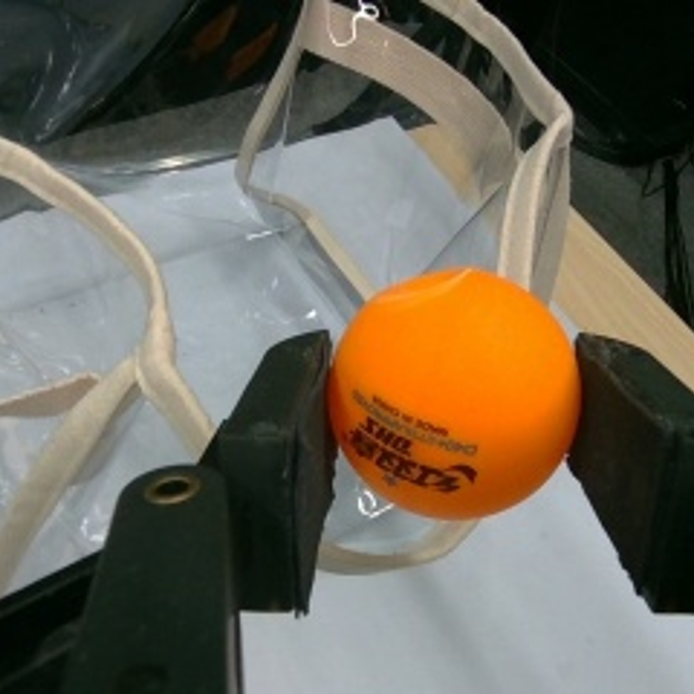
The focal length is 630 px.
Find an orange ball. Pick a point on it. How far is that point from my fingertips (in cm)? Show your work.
Where the fingertips would meet: pixel (450, 382), depth ≈ 11.2 cm
Orange ball: pixel (455, 383), depth ≈ 7.3 cm
Forward = object depth - fingertip depth = 7.3 - 11.2 = -3.9 cm
Right of the fingertips ≈ -0.3 cm
Down from the fingertips ≈ -0.2 cm
Distance = sqrt(forward^2 + right^2 + down^2) = sqrt((-3.9)^2 + (-0.3)^2 + (-0.2)^2) = 3.9 cm
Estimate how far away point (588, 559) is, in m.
0.326
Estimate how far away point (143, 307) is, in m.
0.366
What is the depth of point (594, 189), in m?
1.464
